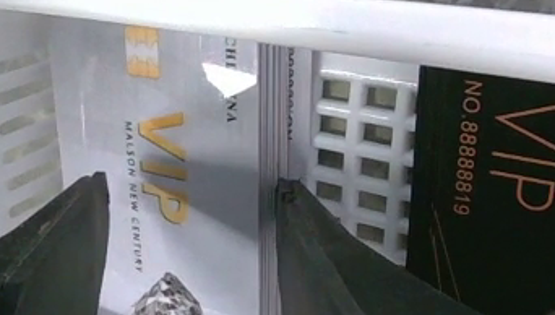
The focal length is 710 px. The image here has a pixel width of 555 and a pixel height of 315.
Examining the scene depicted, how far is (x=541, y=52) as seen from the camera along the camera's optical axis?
3.44 inches

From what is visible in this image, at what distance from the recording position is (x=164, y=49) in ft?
0.472

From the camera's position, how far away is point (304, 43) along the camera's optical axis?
4.00 inches

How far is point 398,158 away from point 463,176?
1.8 cm

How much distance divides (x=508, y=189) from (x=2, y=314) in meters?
0.082

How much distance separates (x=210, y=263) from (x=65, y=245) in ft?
0.188

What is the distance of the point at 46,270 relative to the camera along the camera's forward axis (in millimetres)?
95

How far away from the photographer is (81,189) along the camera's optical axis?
0.132 meters

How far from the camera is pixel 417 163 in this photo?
0.420 feet

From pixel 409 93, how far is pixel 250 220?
0.043 m

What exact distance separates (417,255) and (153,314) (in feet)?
0.236

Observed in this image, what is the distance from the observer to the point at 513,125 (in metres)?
0.116

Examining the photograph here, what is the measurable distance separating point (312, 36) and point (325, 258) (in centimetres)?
3.1

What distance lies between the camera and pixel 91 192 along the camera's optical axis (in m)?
0.132

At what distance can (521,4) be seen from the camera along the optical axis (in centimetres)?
12.6

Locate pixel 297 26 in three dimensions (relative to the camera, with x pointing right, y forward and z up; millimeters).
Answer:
(3, 100, 19)

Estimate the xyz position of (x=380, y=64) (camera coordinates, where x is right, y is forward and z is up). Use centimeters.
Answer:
(1.9, 13.4, 1.8)

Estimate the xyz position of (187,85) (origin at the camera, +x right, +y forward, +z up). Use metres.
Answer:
(-0.019, 0.145, 0.015)
